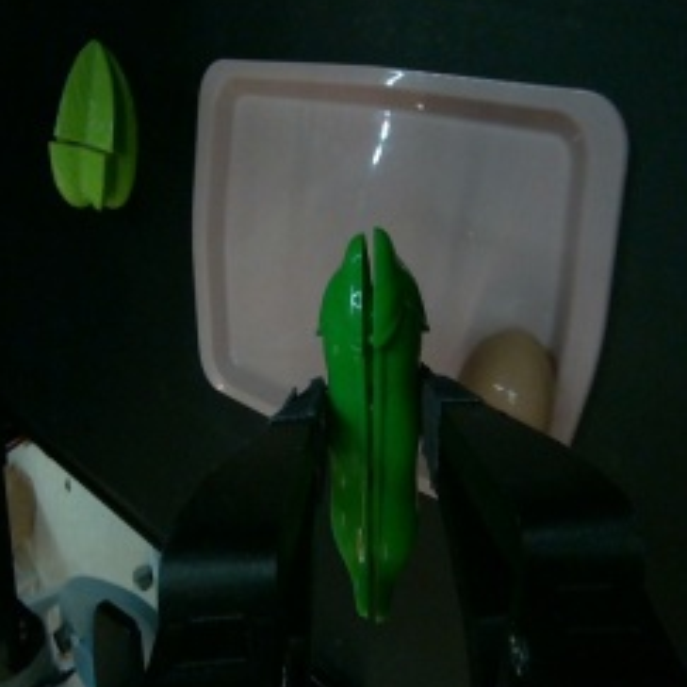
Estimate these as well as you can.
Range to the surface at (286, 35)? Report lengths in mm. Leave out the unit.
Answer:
233
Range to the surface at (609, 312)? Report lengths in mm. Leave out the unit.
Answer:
175
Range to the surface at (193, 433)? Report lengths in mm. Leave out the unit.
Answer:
328
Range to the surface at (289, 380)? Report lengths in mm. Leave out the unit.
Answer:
271
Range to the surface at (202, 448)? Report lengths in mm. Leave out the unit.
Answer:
326
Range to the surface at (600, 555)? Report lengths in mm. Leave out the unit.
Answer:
61
